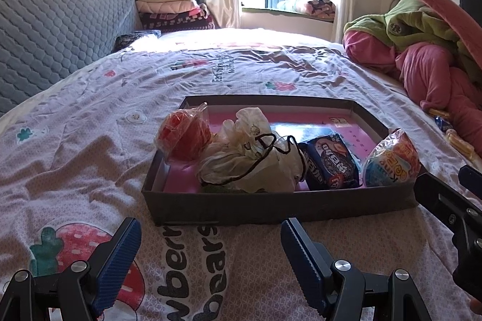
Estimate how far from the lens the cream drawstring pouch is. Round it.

approx. 0.17 meters

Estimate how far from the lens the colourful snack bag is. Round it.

approx. 0.16 meters

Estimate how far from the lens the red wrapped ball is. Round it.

approx. 0.18 meters

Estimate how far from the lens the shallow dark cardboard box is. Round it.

approx. 0.17 meters

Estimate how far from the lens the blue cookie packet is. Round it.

approx. 0.18 meters

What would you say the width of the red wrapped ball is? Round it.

approx. 0.05 meters

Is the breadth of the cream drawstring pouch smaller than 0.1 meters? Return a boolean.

true

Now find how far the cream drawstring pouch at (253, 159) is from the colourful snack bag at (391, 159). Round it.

approx. 0.14 meters

